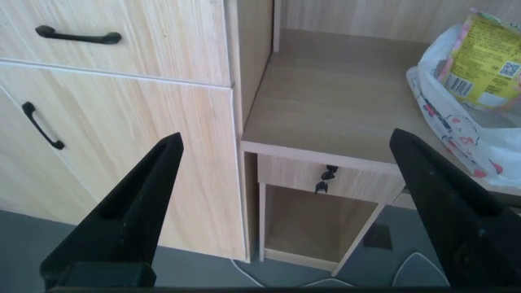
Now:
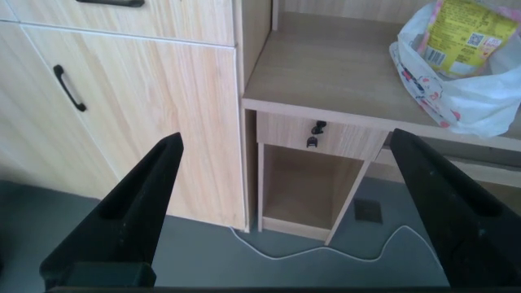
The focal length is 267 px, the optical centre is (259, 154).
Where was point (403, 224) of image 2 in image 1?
[414, 250]
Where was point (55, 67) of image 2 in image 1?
[25, 105]
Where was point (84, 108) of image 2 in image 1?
[61, 146]
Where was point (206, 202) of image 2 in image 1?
[202, 236]
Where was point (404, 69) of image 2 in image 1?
[426, 103]
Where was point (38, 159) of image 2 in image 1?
[18, 190]
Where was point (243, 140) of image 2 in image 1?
[243, 180]
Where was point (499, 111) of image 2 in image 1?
out of view
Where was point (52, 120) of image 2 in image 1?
[28, 155]
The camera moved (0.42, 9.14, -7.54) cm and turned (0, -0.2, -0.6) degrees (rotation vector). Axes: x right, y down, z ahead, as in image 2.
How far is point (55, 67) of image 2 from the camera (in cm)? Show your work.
In image 1: (25, 105)
Lens distortion: small
Without the rotation = (25, 105) rotated by (0, 0.2, 0.6) degrees = (27, 103)
Parallax in y = 103 - 67 = 36 px
Pixels from centre = 103 - 154 = -51 px
Depth = (focal length * move down - pixels from centre * move ahead) / parallax = (267 * 9.14 - (-51) * (-7.54)) / 36 = (2440.38 - 384.54) / 36 = 2055.84 / 36 = 57.1 cm
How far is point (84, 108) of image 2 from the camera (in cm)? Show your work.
In image 1: (61, 146)
Lens distortion: small
Without the rotation = (61, 146) rotated by (0, 0.2, 0.6) degrees = (63, 144)
Parallax in y = 144 - 108 = 36 px
Pixels from centre = 144 - 154 = -10 px
Depth = (focal length * move down - pixels from centre * move ahead) / parallax = (267 * 9.14 - (-10) * (-7.54)) / 36 = (2440.38 - 75.4) / 36 = 2364.98 / 36 = 65.7 cm
